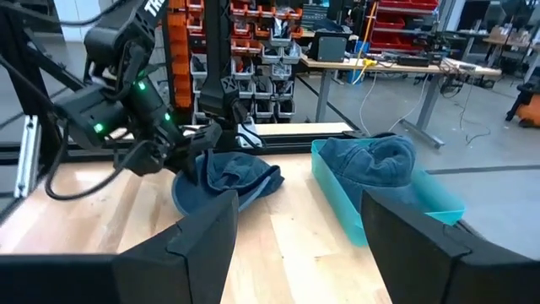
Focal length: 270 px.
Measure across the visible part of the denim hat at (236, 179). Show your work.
True size ≈ 19.1 cm
Edge pixels: (173, 184), (280, 176)
Size in the image = √((280 - 173)² + (184 - 176)²) = 107 px
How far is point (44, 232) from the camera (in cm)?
41.2
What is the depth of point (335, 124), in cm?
83.9
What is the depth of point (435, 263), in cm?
6.3
